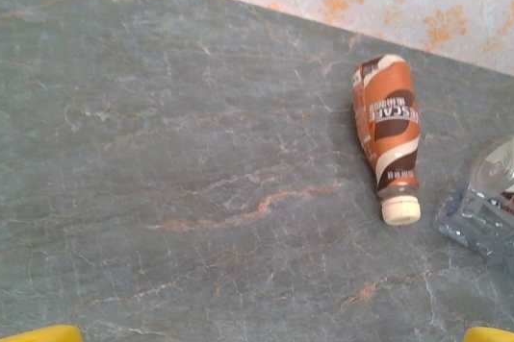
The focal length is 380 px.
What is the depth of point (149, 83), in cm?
36.4
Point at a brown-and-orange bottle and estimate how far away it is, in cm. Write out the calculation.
Pixel: (383, 89)
Edges: (378, 56), (402, 224)
Apparent span = sqrt((402 - 378)**2 + (224 - 56)**2) = 170 px
Physical span ~ 16.6 cm
Depth = focal length * physical span / apparent span = 380 * 16.6 / 170 = 37.1 cm
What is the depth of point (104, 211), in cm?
29.4
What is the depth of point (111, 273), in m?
0.274
